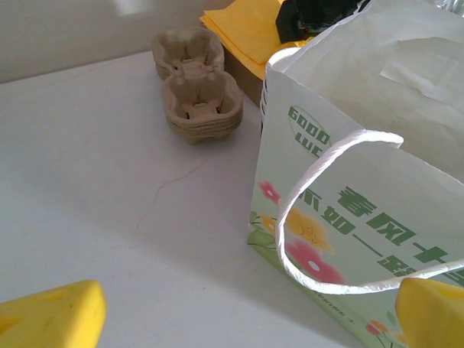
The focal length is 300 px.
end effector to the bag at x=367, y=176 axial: 6.7 cm
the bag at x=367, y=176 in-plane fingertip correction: 5.9 cm to the right / 1.0 cm up
